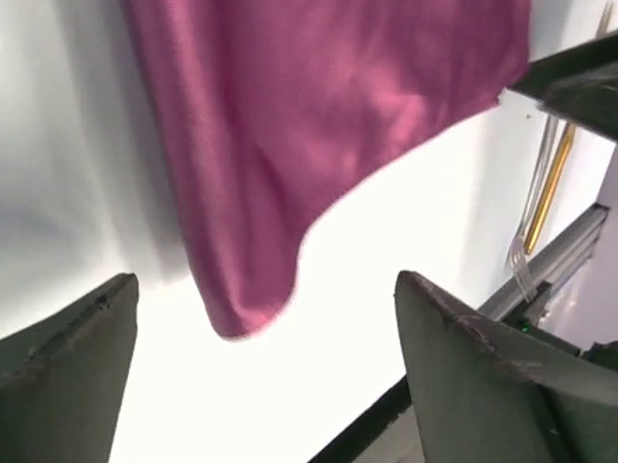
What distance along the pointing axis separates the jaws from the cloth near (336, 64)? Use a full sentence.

The remaining forward travel before the fingers are even with the cloth near (336, 64) is 9.2 cm.

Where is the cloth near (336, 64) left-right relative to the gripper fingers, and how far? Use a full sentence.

Lining my fingers up with the cloth near (336, 64) takes a sideways move of 2.7 cm to the right.

